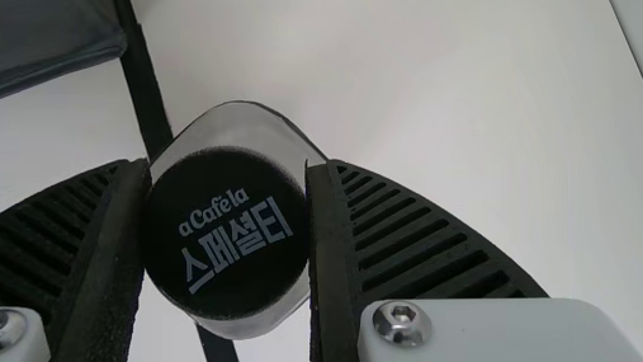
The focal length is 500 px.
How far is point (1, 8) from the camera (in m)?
0.233
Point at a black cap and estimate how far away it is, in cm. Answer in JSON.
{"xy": [226, 224], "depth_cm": 10.5}
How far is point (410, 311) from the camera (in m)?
0.064
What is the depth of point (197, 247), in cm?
10.6
